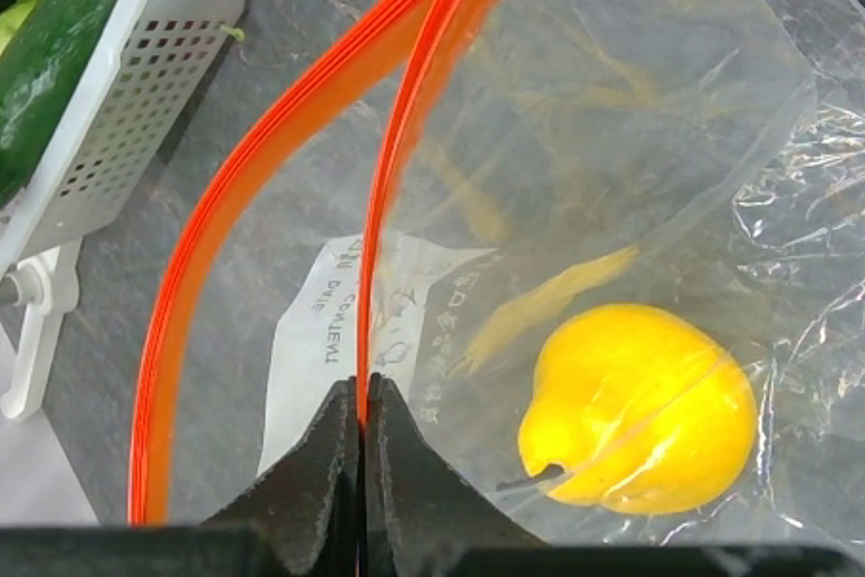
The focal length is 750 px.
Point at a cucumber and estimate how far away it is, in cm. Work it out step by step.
Position in the image: (42, 64)
Edge pixels: (13, 38), (80, 72)
Apparent size = sqrt((80 - 13)^2 + (72 - 38)^2) = 75 px
Real size: about 3.6 cm
Depth = focal length * real size / apparent size = 750 * 3.6 / 75 = 36.0 cm
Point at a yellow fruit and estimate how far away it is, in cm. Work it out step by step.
Position in the image: (644, 407)
Edge pixels: (535, 386), (753, 442)
Apparent size = sqrt((753 - 535)^2 + (442 - 386)^2) = 225 px
Real size: about 7.1 cm
Depth = focal length * real size / apparent size = 750 * 7.1 / 225 = 23.7 cm
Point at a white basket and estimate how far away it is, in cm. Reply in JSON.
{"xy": [161, 42], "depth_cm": 36.0}
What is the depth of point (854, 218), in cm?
24.8
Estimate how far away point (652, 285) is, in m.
0.300
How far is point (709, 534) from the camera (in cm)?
30.7
